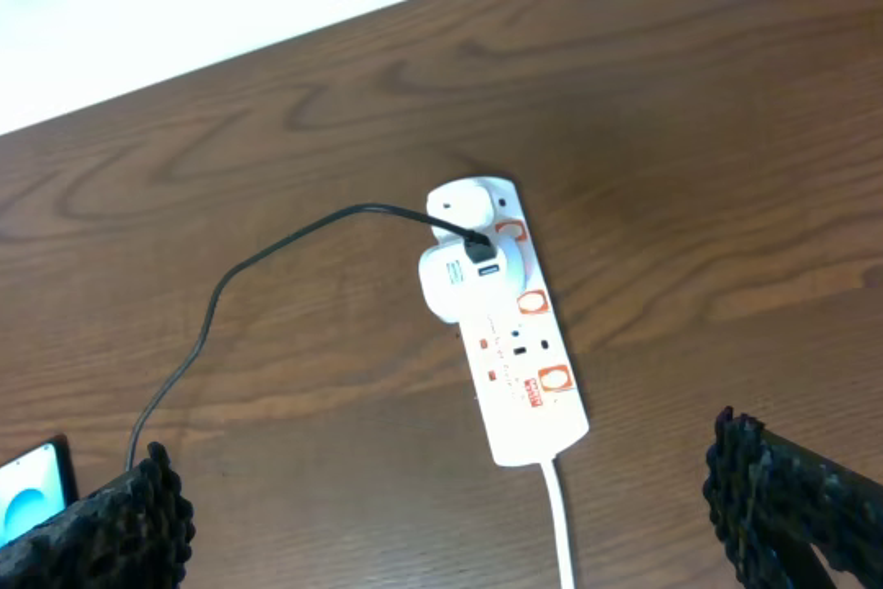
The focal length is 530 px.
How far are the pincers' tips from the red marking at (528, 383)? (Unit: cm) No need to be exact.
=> 26cm
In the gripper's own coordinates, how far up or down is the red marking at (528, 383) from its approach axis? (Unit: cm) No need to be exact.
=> 13cm down
